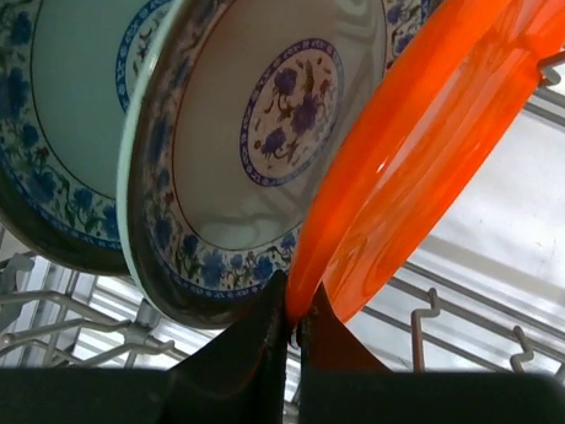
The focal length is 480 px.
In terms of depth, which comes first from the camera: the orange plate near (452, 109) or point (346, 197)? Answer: point (346, 197)
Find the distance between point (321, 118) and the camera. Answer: 7.1 inches
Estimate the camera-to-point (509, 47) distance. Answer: 6.1 inches
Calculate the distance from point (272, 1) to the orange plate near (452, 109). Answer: 2.9 inches
